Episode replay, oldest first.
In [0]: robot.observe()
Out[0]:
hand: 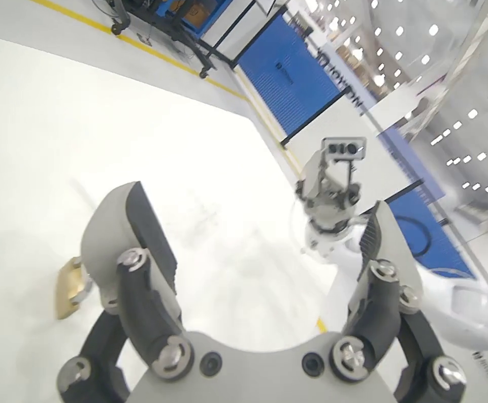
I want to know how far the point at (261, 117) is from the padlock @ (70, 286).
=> roughly 3685 mm
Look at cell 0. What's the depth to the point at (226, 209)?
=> roughly 474 mm
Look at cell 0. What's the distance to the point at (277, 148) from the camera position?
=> roughly 3289 mm
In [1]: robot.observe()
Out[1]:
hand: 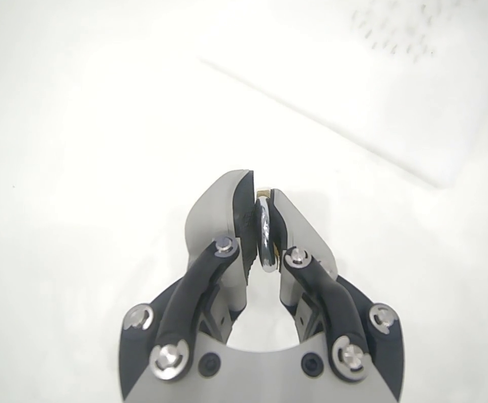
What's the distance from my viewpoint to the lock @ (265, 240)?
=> roughly 102 mm
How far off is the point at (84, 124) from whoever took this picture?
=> roughly 185 mm
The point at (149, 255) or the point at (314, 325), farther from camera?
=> the point at (149, 255)
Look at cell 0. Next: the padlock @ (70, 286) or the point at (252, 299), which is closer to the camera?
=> the padlock @ (70, 286)
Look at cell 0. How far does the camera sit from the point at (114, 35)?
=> roughly 1874 mm
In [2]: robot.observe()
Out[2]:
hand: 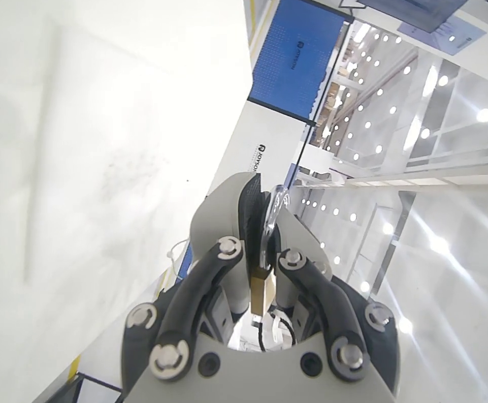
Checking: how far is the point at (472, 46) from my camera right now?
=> roughly 2586 mm
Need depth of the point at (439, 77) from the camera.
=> roughly 5331 mm
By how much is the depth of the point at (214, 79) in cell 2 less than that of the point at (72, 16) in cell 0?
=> 1215 mm
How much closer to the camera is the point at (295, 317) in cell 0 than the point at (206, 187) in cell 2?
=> 277 mm
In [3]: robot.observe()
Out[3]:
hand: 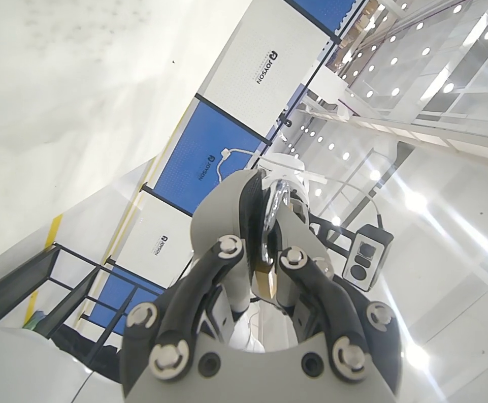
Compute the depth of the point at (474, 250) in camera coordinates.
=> roughly 5913 mm
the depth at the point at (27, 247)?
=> roughly 1883 mm
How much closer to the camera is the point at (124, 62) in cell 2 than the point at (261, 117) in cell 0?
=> 3420 mm
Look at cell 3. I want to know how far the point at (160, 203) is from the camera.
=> roughly 3916 mm
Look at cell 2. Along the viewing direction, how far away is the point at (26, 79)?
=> roughly 135 mm
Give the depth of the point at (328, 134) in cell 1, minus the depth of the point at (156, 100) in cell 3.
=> -284 mm
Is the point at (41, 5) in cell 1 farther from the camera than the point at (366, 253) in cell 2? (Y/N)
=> N
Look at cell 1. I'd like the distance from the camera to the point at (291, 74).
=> roughly 168 mm
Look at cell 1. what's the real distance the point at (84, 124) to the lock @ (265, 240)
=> roughly 168 mm
